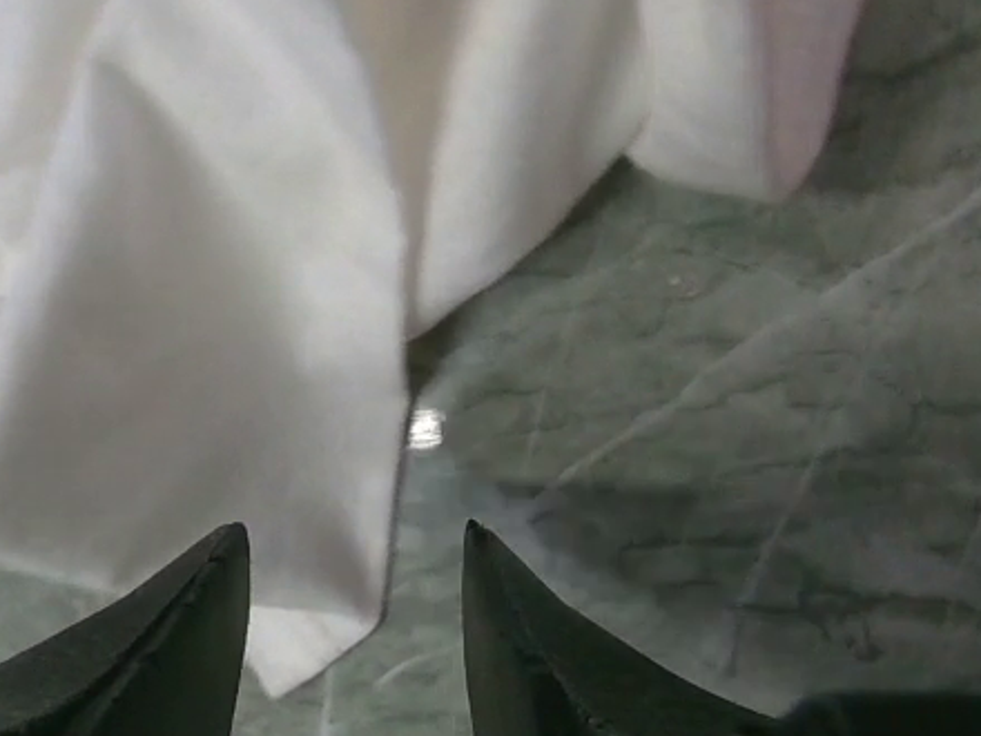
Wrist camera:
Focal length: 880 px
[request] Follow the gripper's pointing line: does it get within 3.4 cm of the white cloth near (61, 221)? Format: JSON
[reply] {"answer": false}
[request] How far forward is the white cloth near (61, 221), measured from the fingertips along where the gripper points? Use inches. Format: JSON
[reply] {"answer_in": 1.4}
